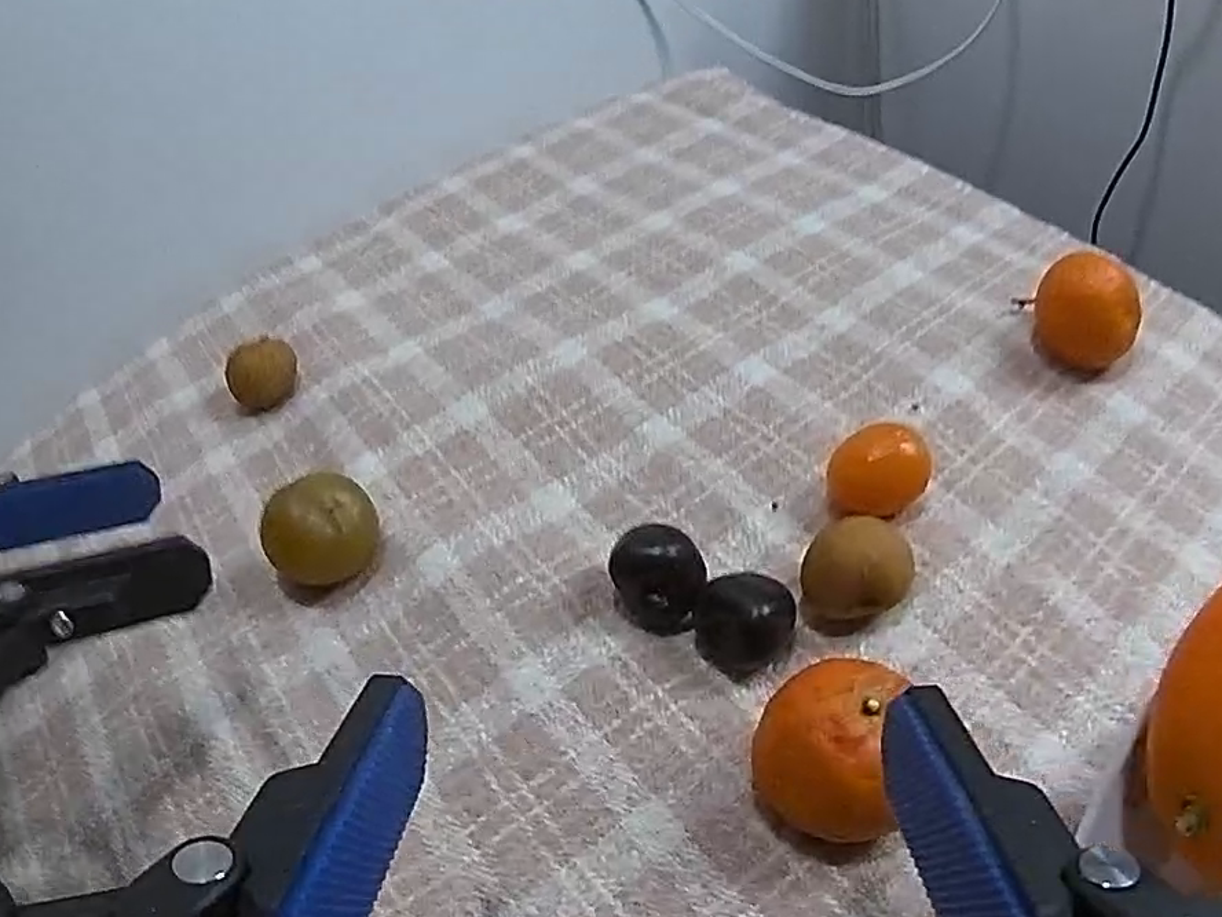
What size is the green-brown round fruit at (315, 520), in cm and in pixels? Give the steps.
Real size ~ 3.1 cm
Edges: (298, 479), (342, 582)
Size in pixels = sqrt((342 - 298)**2 + (582 - 479)**2) = 112 px
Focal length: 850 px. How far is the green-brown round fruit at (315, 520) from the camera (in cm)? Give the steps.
Depth = focal length * real size / size in pixels = 850 * 3.1 / 112 = 23.5 cm
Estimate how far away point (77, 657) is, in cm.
21.9
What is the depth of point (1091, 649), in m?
0.189
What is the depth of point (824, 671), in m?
0.167
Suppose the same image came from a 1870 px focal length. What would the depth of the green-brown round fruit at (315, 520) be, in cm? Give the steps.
Depth = focal length * real size / size in pixels = 1870 * 3.1 / 112 = 51.8 cm
